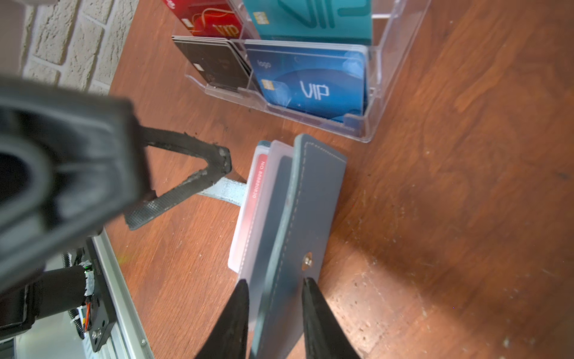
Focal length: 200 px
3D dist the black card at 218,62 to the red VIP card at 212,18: 3.0 cm
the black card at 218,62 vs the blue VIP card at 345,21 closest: the blue VIP card
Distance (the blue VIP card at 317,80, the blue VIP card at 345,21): 3.0 cm
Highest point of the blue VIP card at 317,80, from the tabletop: 5.6 cm
